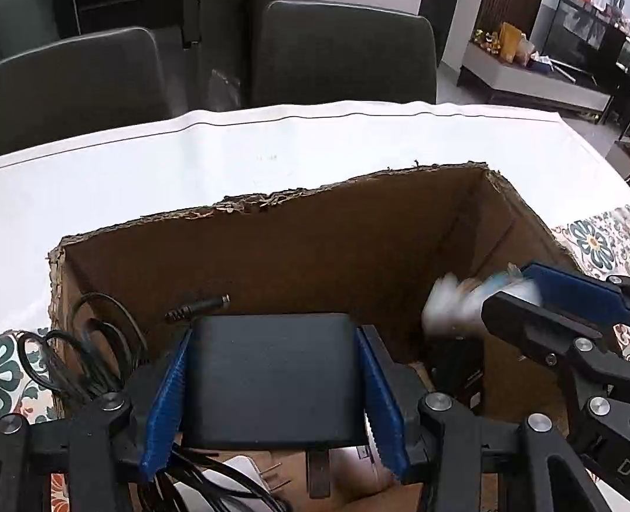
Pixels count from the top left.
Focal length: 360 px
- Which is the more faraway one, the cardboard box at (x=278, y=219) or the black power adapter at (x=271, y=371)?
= cardboard box
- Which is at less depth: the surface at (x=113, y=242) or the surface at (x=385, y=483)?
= surface at (x=113, y=242)
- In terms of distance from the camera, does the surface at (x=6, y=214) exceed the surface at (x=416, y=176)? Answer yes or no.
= yes
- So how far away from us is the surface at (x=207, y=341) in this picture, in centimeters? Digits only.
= 9.8
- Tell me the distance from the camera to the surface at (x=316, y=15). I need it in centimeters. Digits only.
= 56.3
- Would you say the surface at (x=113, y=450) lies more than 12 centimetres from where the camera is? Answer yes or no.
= no
